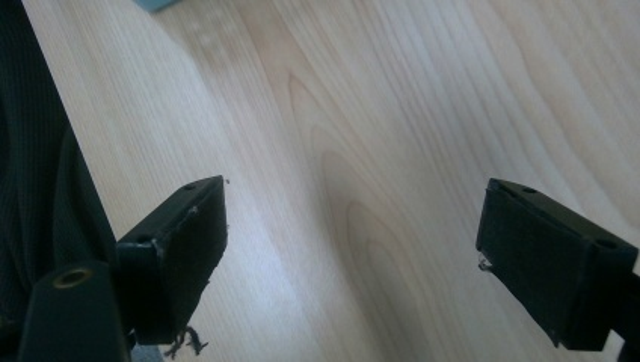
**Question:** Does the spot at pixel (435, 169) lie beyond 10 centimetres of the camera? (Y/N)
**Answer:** Y.

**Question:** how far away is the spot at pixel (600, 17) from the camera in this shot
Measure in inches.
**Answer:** The camera is 6.6 inches from the spot at pixel (600, 17).

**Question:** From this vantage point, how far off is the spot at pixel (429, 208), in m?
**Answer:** Looks like 0.168 metres.

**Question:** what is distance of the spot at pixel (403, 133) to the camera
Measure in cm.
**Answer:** It's 17.2 centimetres away.

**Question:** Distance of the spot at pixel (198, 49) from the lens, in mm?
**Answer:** The depth is 185 millimetres.

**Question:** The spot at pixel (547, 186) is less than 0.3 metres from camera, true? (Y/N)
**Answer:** Y.

